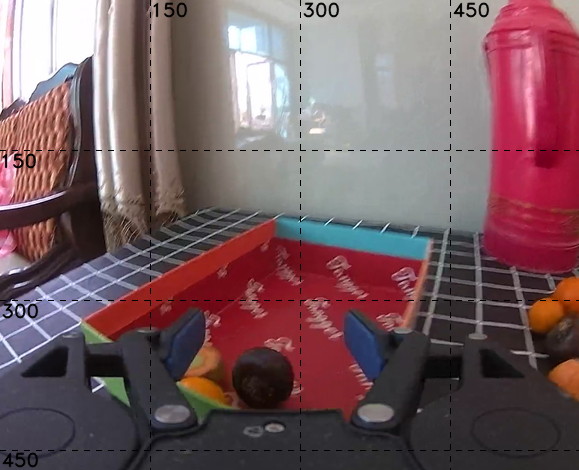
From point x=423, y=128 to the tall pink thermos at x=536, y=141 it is 22.1 centimeters.
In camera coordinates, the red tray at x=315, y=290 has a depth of 33.3 centimeters.
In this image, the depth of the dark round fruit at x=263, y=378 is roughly 17.0 centimeters.
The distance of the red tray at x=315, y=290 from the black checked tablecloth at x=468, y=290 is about 15.9 centimeters.
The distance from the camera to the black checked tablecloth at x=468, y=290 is 31.6 centimeters.
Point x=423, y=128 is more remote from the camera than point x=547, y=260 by 16.6 centimeters.
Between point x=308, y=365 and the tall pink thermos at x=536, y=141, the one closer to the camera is point x=308, y=365.
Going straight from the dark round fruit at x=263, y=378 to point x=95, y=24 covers 74.6 centimeters.
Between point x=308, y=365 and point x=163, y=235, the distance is 36.3 centimeters.
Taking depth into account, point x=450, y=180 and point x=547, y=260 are 21.0 centimeters apart.
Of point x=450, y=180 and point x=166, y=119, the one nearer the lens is point x=450, y=180.
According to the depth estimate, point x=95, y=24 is 53.8 centimeters from the camera.
